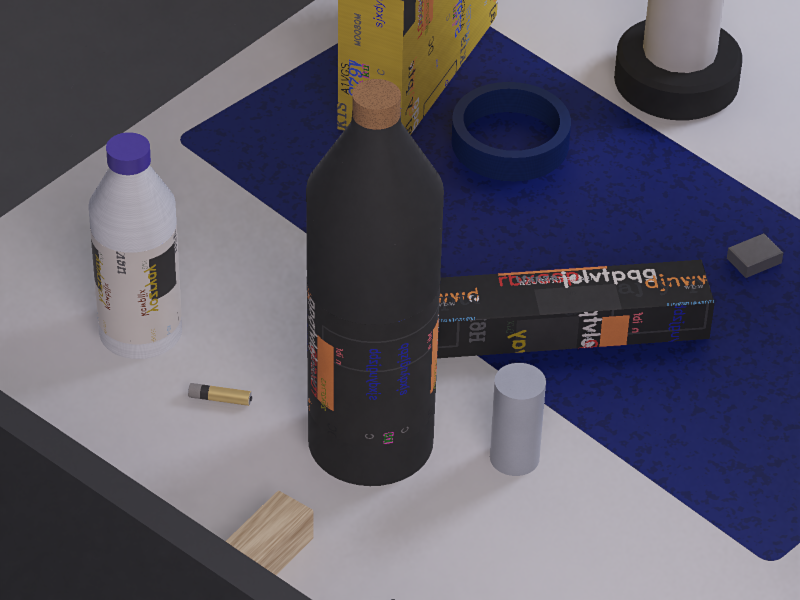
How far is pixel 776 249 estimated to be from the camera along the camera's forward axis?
1957 mm

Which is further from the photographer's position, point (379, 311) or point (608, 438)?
point (608, 438)

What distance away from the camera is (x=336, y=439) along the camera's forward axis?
69.75 inches

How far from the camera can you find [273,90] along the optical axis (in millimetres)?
2103

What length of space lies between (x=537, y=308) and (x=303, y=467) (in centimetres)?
20.9

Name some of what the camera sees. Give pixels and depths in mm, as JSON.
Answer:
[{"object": "box", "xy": [574, 308], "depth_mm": 1870}, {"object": "battery", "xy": [220, 394], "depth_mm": 1842}]

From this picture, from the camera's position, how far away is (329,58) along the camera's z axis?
2134mm

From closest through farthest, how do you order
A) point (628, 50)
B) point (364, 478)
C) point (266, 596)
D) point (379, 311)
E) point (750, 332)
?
point (266, 596) → point (379, 311) → point (364, 478) → point (750, 332) → point (628, 50)

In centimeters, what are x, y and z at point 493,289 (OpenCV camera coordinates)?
(6.8, -0.8, 188.3)

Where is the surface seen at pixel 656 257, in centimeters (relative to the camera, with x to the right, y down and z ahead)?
(19.4, -3.2, 196.7)

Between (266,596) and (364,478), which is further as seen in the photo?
(364,478)

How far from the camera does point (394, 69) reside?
6.563 ft

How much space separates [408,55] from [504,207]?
5.43 inches

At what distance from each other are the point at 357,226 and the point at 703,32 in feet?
1.71

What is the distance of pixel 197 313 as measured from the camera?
191.4 cm

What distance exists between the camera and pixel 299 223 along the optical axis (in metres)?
1.99

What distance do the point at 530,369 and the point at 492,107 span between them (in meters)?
0.37

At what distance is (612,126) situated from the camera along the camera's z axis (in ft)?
6.82
